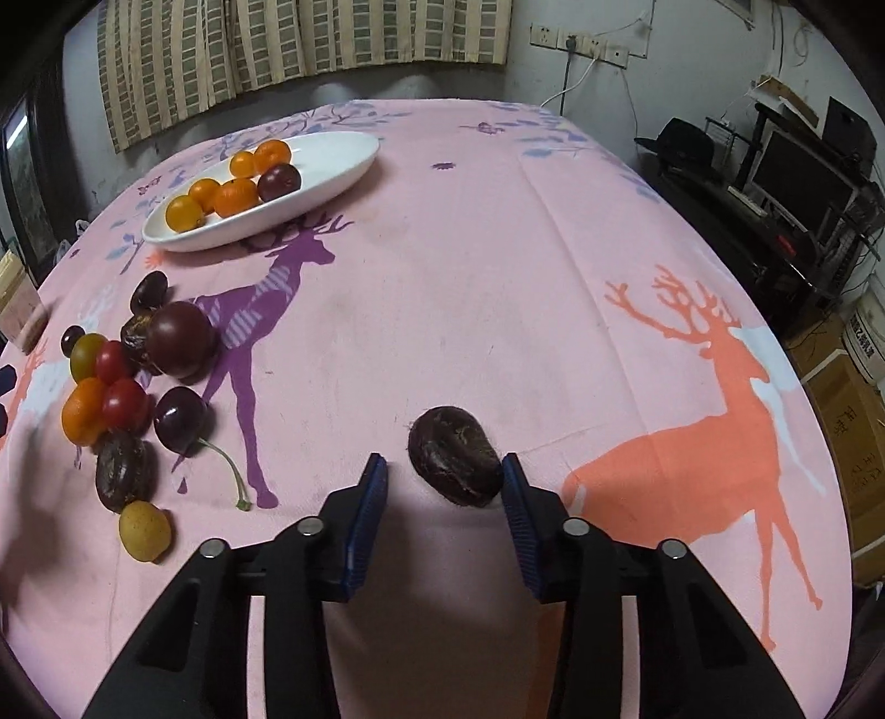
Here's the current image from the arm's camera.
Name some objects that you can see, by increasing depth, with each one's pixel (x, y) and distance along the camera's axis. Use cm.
dark brown dried fruit: [448, 447], 10.6 cm
dark purple plum: [181, 338], 13.2 cm
orange cherry tomato: [183, 213], 21.9 cm
orange cherry tomato: [235, 196], 21.9 cm
dark purple plum: [281, 180], 22.3 cm
orange cherry tomato: [204, 190], 22.7 cm
orange cherry tomato: [270, 153], 28.9 cm
orange cherry tomato: [242, 164], 29.3 cm
white oval plate: [328, 163], 30.1 cm

